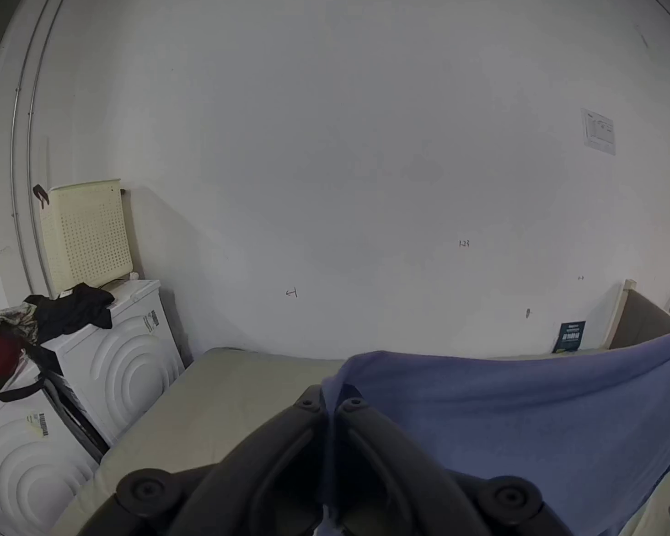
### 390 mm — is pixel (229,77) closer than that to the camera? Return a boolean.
False

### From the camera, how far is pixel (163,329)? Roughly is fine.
962 mm

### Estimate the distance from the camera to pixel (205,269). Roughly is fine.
1029 mm

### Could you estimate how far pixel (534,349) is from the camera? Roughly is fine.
906 mm

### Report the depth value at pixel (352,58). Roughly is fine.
700 mm

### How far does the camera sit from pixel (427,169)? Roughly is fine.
788 mm

